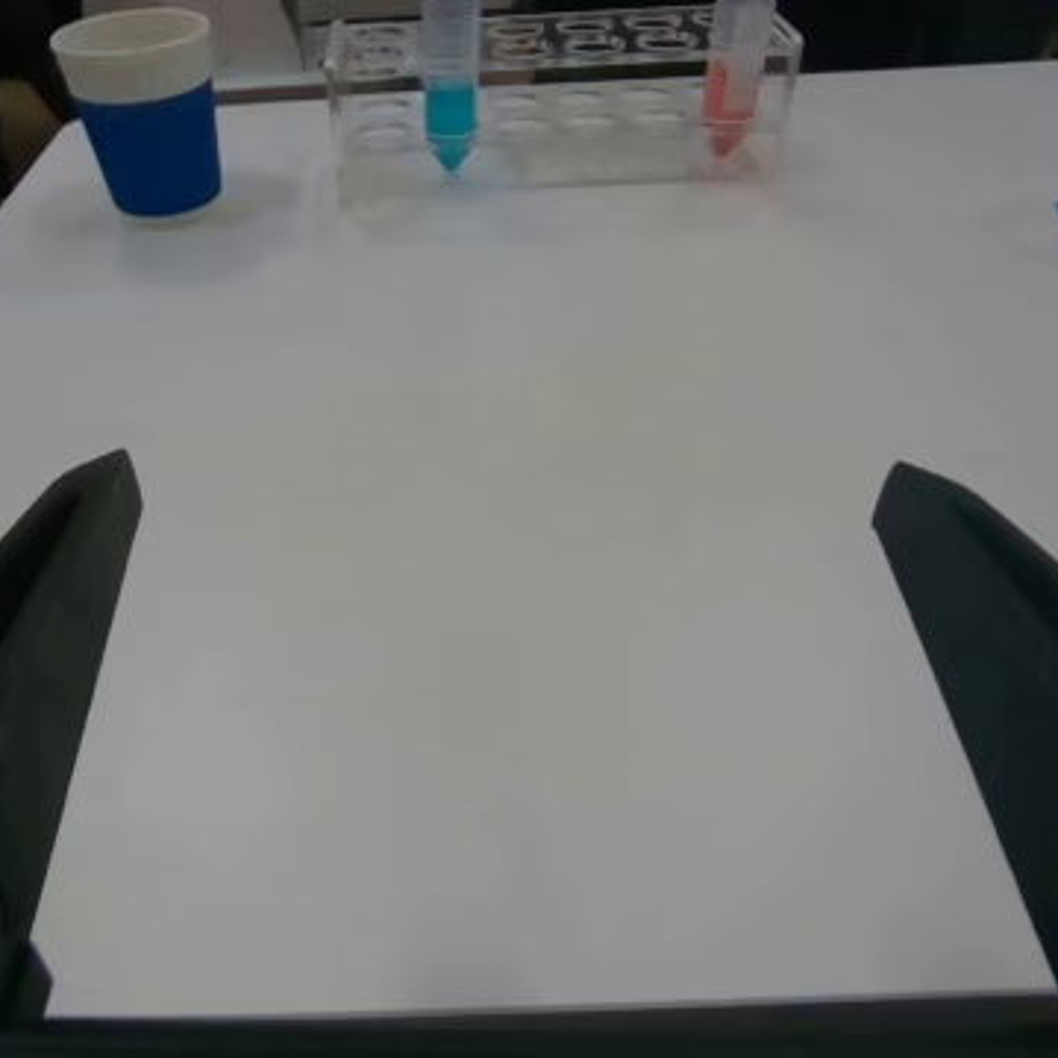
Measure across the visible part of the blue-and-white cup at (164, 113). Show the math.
Physical size ≈ 6.3 cm
Endpoints: (84, 120), (213, 109)
Apparent size = √((213 − 84)² + (120 − 109)²) = 129 px
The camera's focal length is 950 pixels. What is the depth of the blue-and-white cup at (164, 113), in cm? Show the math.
Distance from the camera = focal length × physical size ÷ apparent size = 950 × 6.3 ÷ 129 = 46.4 cm
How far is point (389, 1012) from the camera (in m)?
0.21
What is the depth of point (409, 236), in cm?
48.3
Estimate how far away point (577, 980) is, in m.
0.21
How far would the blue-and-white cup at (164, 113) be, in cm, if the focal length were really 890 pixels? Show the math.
Distance from the camera = focal length × physical size ÷ apparent size = 890 × 6.3 ÷ 129 = 43.5 cm
